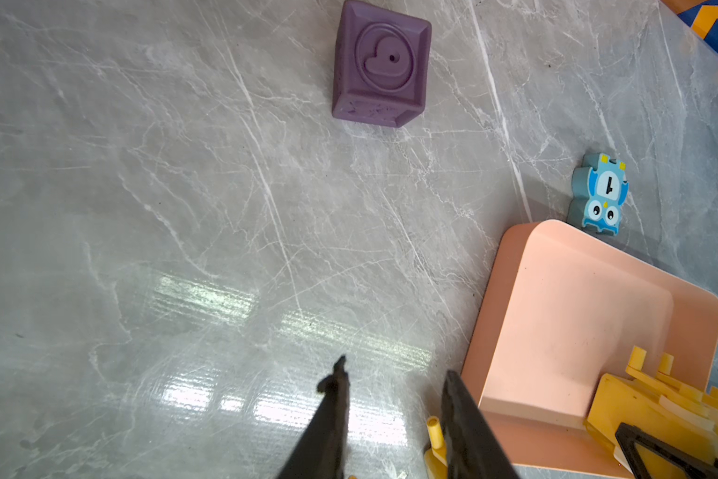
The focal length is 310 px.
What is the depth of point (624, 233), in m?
0.34
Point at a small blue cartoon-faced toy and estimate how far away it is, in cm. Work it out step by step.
Position in the image: (597, 180)
Opposite edges: (591, 226), (606, 154)
Apparent span = sqrt((606 - 591)^2 + (226 - 154)^2) = 74 px
True span ≈ 6.7 cm
Depth = focal length * true span / apparent span = 310 * 6.7 / 74 = 28.1 cm
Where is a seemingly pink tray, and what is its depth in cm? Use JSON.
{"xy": [575, 301], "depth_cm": 31.7}
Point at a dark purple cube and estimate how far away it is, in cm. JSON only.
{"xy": [382, 47], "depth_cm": 19.5}
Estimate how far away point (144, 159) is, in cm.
20.2
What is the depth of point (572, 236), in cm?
28.1
